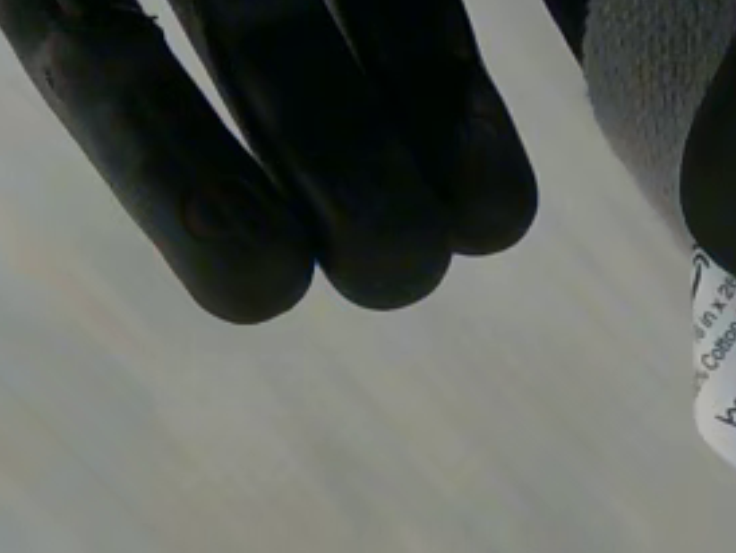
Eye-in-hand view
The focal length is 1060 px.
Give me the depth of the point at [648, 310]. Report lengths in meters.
0.568
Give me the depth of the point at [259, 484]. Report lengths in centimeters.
55.0
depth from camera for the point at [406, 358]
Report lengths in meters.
0.558
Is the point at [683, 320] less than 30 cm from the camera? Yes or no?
no
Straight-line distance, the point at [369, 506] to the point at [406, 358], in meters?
0.080
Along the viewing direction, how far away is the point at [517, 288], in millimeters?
563
